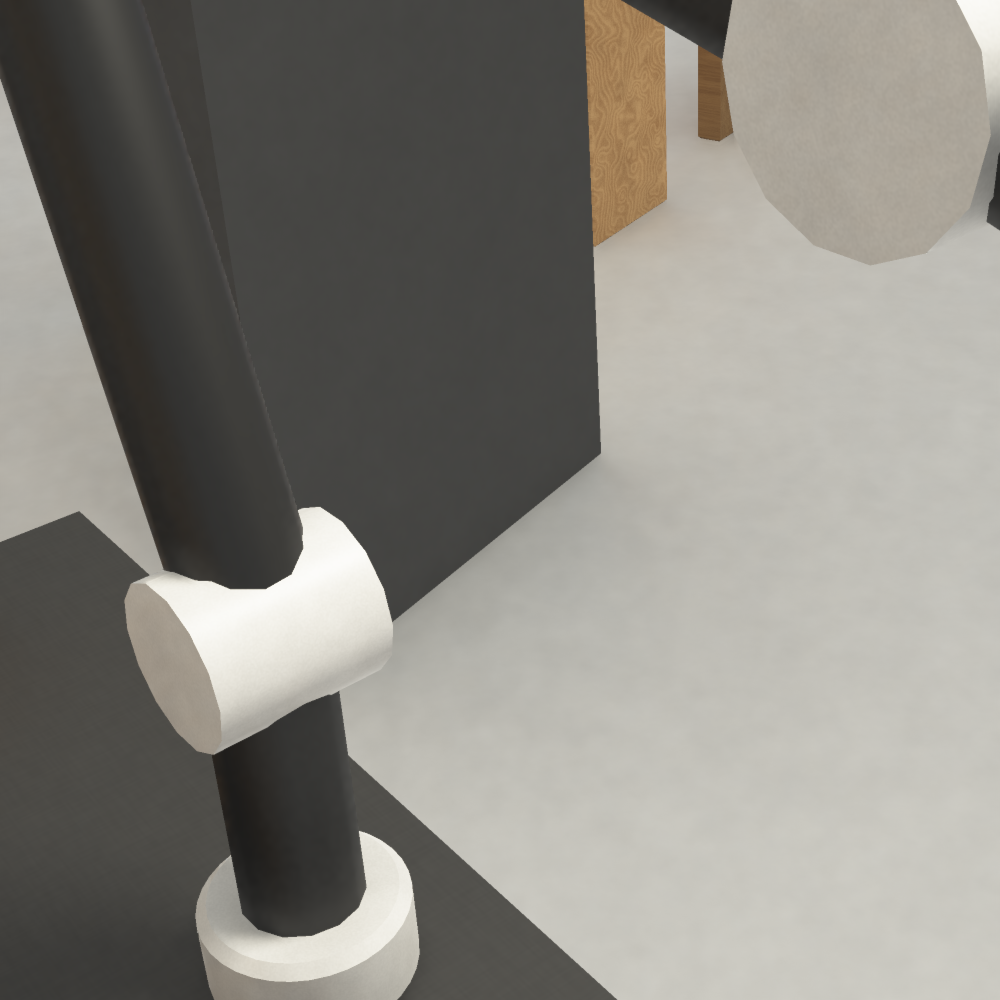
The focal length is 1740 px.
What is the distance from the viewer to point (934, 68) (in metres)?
0.260

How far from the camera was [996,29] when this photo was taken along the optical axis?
0.834 feet

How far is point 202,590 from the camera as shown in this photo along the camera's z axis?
1.634 ft

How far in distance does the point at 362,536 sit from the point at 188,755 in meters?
1.089

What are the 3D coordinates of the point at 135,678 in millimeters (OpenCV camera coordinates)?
(-157, 77, 750)

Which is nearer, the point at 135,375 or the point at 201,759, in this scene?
the point at 135,375

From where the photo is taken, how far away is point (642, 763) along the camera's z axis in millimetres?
1658

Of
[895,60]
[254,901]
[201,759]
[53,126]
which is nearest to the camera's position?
[895,60]

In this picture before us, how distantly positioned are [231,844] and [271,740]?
5.4cm

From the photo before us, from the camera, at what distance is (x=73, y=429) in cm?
230.5

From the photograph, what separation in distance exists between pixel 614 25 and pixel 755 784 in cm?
136.5

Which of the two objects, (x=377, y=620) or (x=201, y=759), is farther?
(x=201, y=759)

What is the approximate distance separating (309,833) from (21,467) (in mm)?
1776

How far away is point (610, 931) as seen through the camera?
147.6 centimetres

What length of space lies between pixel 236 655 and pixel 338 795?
0.077m

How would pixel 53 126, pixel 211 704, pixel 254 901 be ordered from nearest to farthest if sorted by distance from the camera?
1. pixel 53 126
2. pixel 211 704
3. pixel 254 901

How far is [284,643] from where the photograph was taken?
0.501 meters

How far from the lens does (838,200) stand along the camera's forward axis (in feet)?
0.936

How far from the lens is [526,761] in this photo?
5.484 ft

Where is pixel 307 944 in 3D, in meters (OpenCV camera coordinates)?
(-0.062, 0.143, 0.562)

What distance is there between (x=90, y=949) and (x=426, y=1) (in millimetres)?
1213

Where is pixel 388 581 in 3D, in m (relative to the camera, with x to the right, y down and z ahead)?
(-0.118, 0.087, 1.850)
